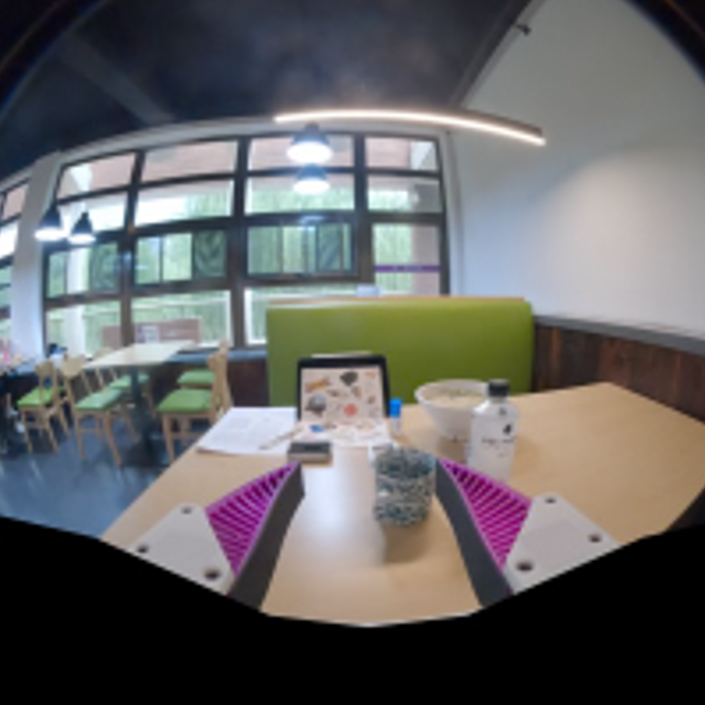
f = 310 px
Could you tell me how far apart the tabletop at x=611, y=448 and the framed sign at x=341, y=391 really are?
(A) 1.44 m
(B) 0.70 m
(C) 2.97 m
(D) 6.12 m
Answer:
(B)
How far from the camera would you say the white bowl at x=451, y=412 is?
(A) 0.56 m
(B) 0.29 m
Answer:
(A)
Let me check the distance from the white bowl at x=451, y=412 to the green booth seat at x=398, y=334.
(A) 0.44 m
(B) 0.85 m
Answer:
(B)
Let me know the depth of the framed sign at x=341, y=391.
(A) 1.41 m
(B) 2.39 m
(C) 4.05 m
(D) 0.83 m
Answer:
(D)
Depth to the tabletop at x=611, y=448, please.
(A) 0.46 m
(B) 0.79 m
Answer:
(A)
